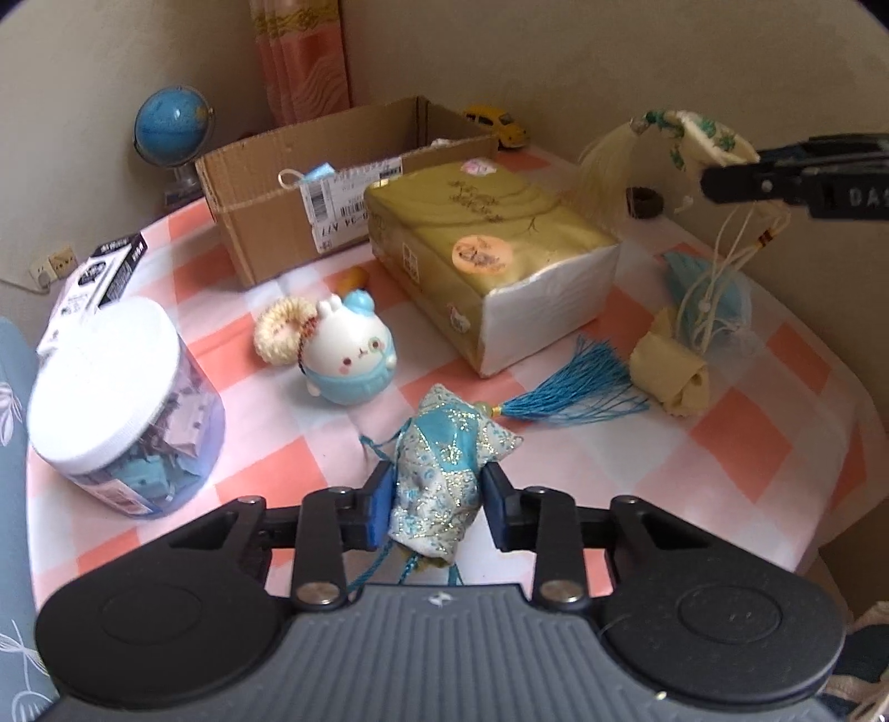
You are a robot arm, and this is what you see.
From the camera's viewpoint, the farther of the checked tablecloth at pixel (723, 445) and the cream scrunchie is the cream scrunchie.
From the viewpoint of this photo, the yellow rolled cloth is 19.0 centimeters away.
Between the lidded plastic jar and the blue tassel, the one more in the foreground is the lidded plastic jar.
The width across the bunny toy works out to 4.7 centimeters.
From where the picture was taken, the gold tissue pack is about 19.2 centimeters away.
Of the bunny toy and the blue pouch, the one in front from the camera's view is the blue pouch.
